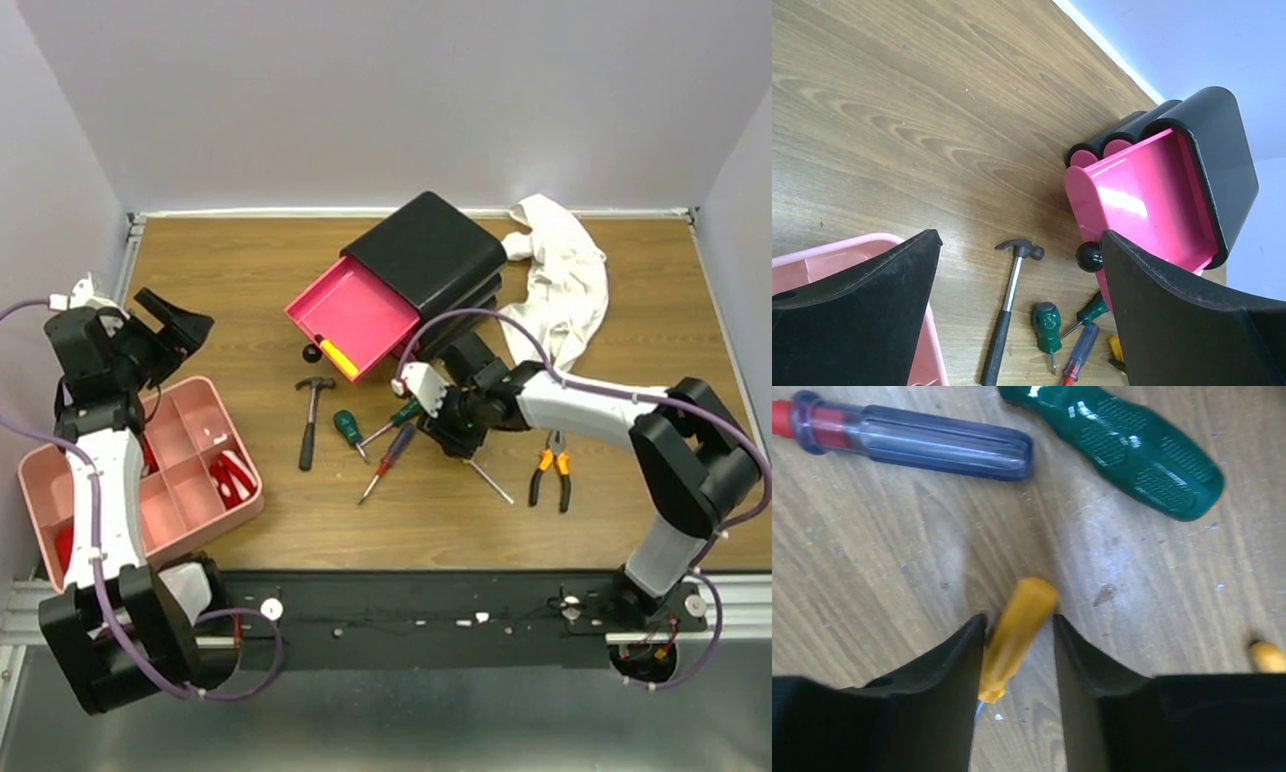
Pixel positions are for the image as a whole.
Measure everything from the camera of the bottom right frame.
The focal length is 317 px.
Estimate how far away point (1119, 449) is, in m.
0.105
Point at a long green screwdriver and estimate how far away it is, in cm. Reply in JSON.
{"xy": [1133, 455], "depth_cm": 10.4}
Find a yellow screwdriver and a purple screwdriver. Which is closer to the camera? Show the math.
Yellow screwdriver: pixel (1027, 604), depth ≈ 13.5 cm
Purple screwdriver: pixel (933, 446), depth ≈ 11.1 cm
Depths: 11.1 < 13.5
Closer: purple screwdriver
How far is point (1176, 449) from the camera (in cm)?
10.3
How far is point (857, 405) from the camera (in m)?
0.118
